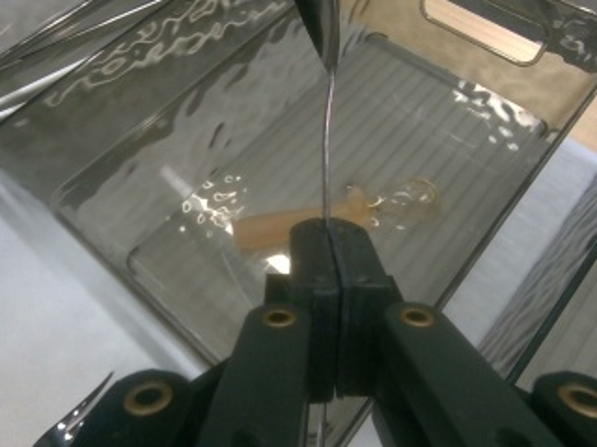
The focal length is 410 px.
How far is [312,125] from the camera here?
0.280 metres

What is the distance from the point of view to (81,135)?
0.229 m

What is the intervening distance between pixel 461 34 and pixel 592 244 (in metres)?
0.176

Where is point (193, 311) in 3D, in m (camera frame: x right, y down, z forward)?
(-0.059, 0.049, 0.225)

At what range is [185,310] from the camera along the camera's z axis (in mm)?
225

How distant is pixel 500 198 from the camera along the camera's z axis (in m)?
0.254

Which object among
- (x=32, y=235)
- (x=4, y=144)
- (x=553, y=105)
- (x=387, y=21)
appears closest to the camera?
(x=4, y=144)

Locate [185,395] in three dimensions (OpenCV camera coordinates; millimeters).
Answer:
(-16, 24, 56)

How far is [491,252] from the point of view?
9.50 inches

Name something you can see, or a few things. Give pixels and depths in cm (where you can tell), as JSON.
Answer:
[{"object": "wooden-handled spoon", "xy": [262, 231], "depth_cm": 22.9}, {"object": "metal utensil", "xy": [327, 120]}]

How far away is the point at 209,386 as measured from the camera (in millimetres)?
61

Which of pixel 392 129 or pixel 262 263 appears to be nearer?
pixel 262 263

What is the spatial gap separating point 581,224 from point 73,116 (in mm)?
272

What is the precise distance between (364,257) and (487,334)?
0.168m

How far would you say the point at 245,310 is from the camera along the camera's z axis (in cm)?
22.5

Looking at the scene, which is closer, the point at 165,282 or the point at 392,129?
the point at 165,282

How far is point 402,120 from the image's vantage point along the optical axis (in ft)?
0.923

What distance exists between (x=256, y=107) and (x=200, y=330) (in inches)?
5.47
